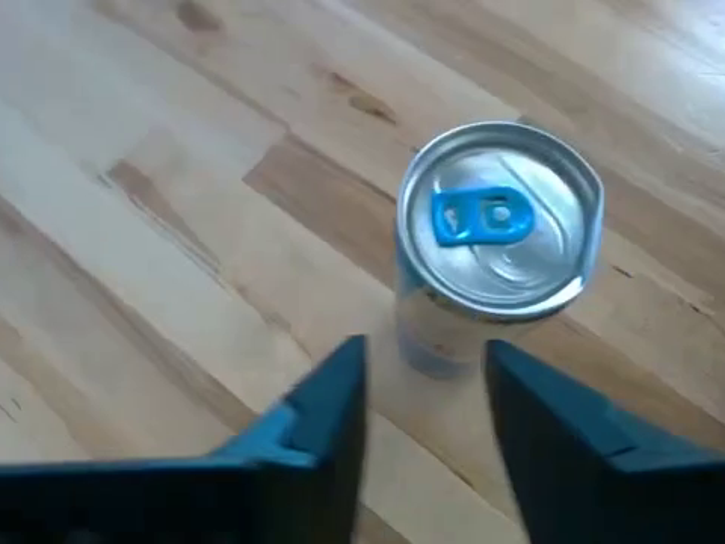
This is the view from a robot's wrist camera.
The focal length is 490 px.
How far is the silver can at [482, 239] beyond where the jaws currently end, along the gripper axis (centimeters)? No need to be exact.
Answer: 3 cm from the fingertips.
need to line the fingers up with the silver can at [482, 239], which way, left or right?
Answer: My answer: right.
